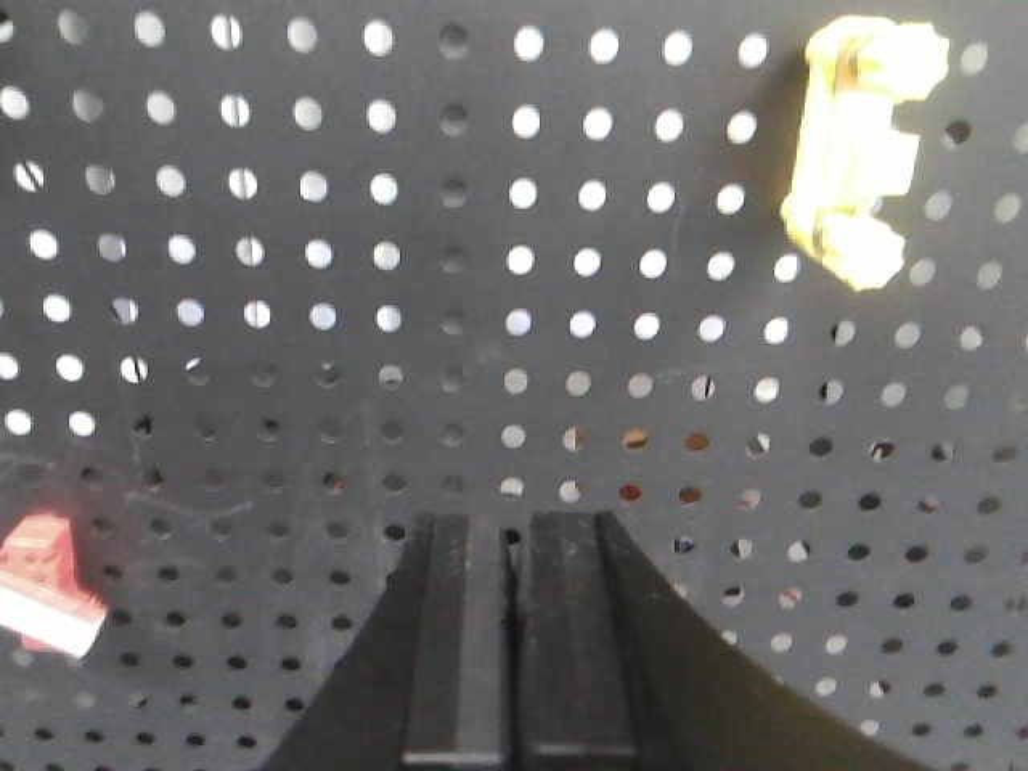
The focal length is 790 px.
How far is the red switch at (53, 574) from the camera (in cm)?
21.8
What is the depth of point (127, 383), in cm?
20.4
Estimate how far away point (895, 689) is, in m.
0.24
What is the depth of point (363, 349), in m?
0.20
